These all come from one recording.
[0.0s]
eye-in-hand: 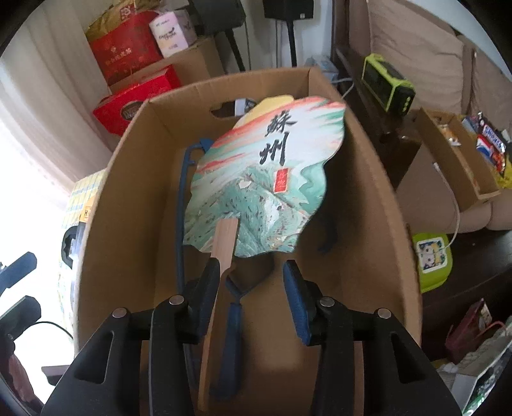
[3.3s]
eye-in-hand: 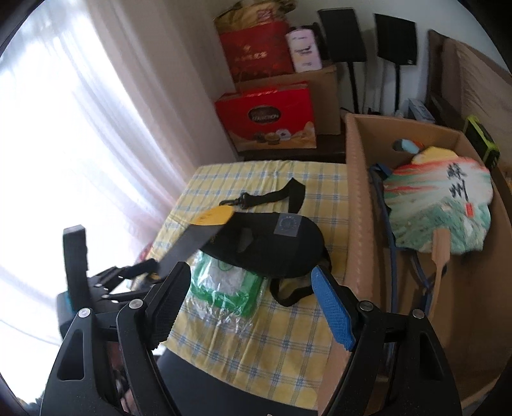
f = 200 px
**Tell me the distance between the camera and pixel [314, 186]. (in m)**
0.34

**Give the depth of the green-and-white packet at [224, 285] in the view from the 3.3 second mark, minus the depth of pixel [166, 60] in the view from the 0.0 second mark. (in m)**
-0.18

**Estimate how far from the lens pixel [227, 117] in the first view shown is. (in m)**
0.26

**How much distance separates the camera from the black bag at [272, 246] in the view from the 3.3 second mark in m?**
0.25

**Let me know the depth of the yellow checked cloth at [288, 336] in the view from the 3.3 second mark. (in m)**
0.21

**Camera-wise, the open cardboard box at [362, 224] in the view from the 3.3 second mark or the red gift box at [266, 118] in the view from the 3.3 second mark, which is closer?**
open cardboard box

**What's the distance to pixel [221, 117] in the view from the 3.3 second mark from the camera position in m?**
0.65

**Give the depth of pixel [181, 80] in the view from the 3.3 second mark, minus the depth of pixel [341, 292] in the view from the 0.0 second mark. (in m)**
0.24

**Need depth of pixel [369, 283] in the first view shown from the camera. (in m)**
0.12

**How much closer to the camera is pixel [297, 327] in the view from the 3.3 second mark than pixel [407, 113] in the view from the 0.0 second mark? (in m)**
0.07

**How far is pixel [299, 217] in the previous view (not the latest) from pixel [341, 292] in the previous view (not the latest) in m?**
0.11

